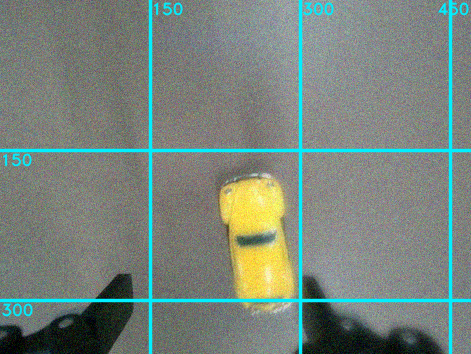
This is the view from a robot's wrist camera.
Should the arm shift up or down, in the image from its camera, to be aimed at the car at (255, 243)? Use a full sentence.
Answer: To face the car at (255, 243) head-on, the arm should shift in its camera frame up.
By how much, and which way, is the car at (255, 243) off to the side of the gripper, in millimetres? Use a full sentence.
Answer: Compared with the fingertips, the car at (255, 243) sits off to the side by 24 millimeters to the right.
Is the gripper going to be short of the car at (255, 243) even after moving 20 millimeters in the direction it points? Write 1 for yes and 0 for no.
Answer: 1
